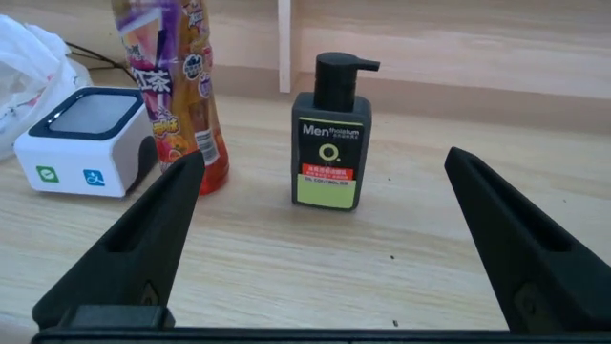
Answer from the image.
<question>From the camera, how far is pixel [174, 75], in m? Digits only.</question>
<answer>0.233</answer>
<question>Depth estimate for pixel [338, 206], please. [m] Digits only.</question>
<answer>0.286</answer>
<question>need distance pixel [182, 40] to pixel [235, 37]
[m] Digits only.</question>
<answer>0.380</answer>
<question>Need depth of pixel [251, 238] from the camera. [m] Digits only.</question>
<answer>0.270</answer>
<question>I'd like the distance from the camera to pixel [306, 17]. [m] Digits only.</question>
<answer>0.538</answer>
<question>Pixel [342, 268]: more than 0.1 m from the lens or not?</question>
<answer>Yes.</answer>
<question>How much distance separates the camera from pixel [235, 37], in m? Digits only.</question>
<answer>0.569</answer>
